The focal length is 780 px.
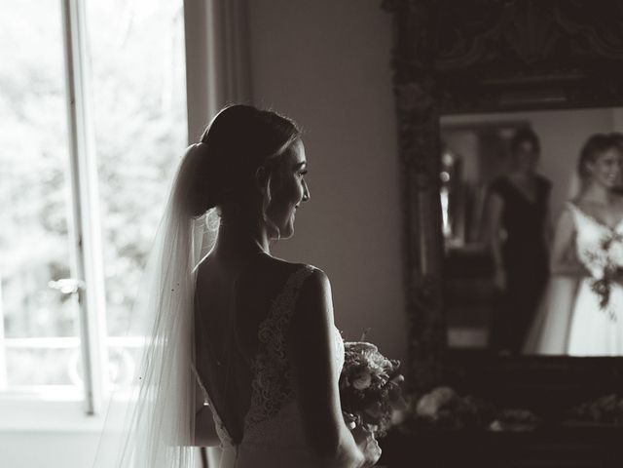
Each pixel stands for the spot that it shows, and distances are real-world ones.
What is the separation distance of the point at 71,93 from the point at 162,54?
0.49m

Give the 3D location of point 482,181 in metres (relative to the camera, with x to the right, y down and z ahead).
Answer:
(0.73, -0.22, 3.33)

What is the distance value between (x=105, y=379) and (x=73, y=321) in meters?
0.39

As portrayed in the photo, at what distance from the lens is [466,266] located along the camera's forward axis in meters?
3.37

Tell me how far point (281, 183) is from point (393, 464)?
5.78 ft

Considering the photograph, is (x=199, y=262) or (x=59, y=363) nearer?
(x=199, y=262)

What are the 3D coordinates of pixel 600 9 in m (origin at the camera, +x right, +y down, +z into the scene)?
(1.20, -0.93, 3.23)

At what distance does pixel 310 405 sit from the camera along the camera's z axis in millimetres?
1611

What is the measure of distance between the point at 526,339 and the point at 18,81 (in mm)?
2859

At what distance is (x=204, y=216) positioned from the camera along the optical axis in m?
2.05

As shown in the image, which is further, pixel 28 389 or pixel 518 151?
pixel 28 389

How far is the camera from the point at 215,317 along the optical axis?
179 cm

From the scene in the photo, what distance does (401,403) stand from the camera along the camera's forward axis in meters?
1.95

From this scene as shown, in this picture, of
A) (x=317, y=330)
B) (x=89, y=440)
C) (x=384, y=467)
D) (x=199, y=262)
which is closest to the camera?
(x=317, y=330)

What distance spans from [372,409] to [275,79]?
6.92ft

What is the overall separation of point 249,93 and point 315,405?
87.7 inches

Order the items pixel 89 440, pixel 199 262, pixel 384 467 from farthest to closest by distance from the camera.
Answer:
pixel 89 440 → pixel 384 467 → pixel 199 262

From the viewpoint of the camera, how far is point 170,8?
3.93 m

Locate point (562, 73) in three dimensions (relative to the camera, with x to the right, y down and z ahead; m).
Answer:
(1.05, -0.67, 3.27)

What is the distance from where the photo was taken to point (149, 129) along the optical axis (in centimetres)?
399

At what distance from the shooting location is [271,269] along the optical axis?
5.46ft

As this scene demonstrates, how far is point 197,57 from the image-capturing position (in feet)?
11.5

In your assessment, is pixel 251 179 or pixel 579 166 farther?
pixel 579 166
